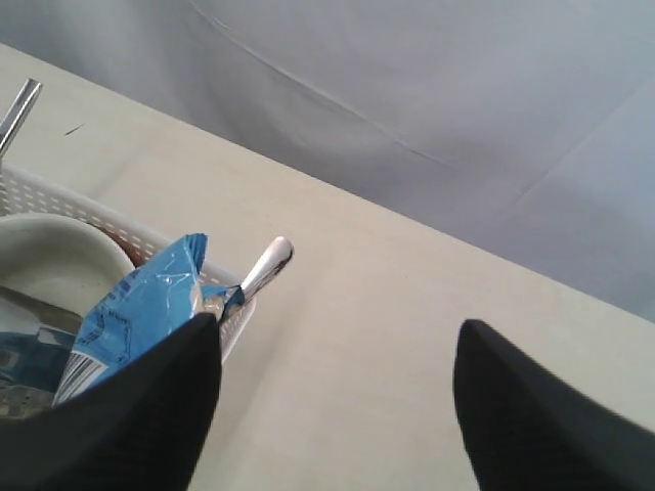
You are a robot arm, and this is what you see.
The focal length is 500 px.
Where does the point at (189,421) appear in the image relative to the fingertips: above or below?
below
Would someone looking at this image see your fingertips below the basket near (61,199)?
yes
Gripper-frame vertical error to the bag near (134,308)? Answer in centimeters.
down 3.9 centimetres
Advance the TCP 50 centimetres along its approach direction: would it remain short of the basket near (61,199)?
no
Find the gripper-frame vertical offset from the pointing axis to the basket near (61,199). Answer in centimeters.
down 2.7 centimetres
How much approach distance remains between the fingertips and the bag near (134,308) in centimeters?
approximately 9.7 centimetres
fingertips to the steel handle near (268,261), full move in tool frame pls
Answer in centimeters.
left 3.6 centimetres; down 5.8 centimetres; forward 18.8 centimetres
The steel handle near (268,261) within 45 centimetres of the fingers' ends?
yes
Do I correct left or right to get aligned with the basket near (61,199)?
left
